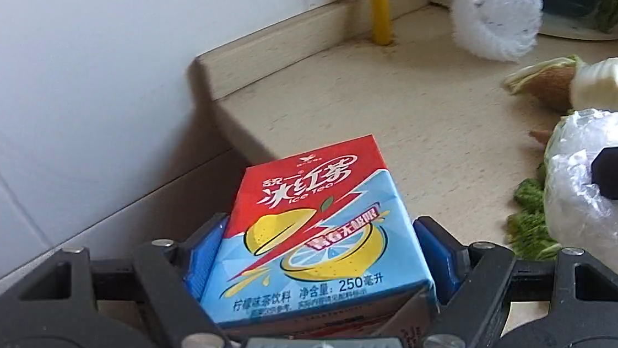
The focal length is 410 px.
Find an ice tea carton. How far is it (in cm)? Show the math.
Location: (313, 234)
Opposite edges: (210, 270), (408, 215)
Span in the image = sqrt((408 - 210)^2 + (270 - 215)^2) = 205 px
Real span ≈ 6.0 cm
Distance from the camera = focal length * real span / span in the image = 410 * 6.0 / 205 = 12.0 cm
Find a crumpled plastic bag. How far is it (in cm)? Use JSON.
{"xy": [593, 179], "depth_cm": 14.9}
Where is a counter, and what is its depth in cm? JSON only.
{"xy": [373, 96], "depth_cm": 35.2}
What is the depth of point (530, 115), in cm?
32.8
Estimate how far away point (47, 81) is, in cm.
25.5
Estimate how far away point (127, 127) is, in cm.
32.3
